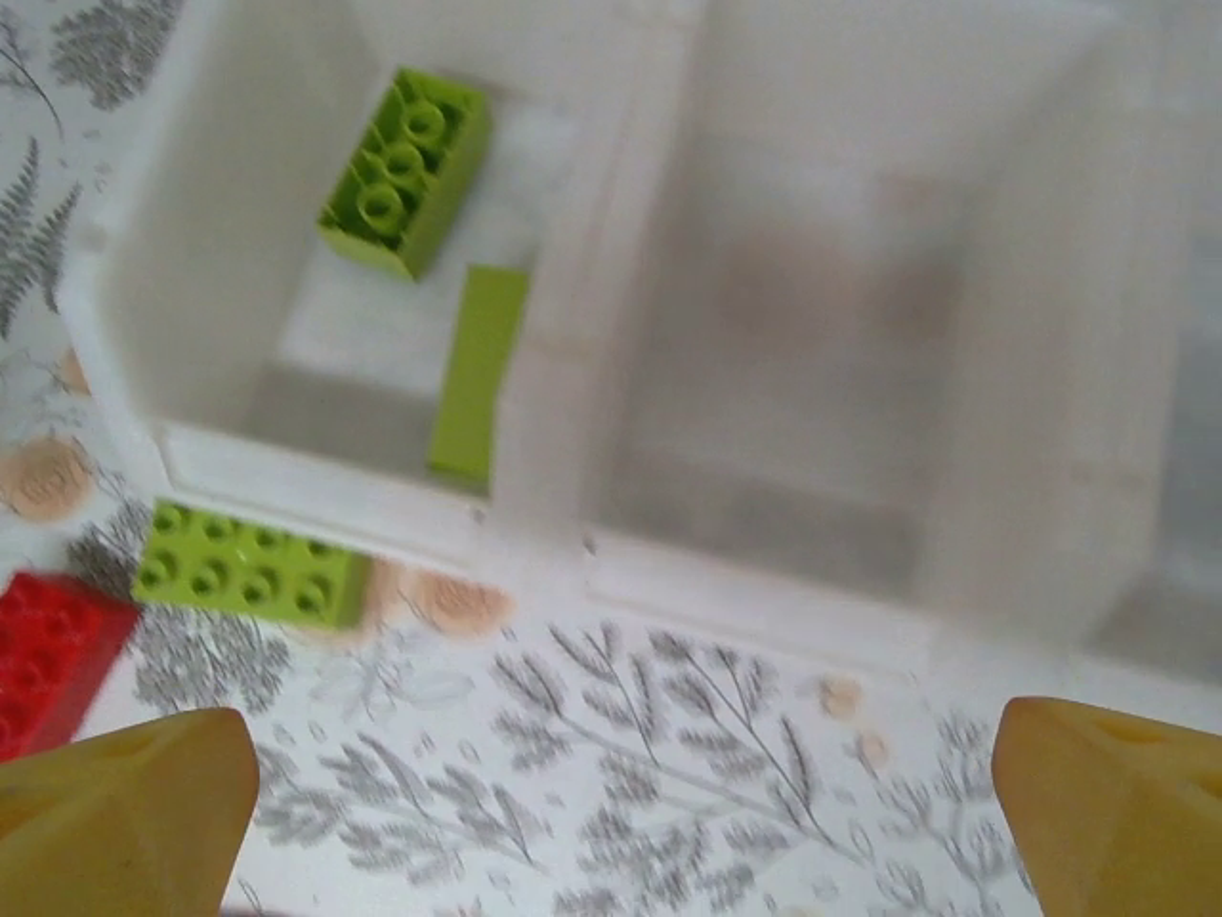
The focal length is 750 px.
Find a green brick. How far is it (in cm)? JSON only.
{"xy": [407, 172], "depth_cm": 24.6}
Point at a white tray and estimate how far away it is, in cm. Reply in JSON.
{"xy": [764, 593], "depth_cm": 18.9}
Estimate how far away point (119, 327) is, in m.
0.18
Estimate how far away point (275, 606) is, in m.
0.22
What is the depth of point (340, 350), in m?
0.25
